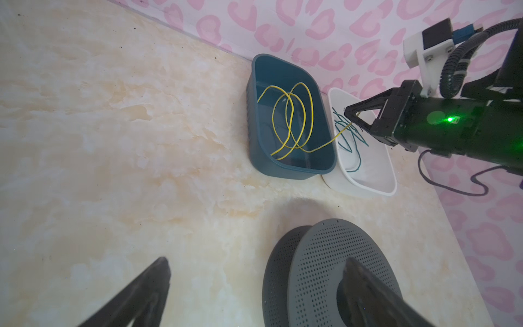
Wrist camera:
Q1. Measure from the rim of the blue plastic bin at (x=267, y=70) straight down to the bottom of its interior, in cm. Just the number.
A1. 6.4

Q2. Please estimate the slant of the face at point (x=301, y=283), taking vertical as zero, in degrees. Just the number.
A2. 89

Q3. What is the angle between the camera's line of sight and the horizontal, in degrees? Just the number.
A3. 53

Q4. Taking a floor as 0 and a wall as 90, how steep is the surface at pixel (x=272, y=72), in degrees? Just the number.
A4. 82

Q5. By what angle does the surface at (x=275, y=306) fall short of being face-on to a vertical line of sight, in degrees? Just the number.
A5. 72

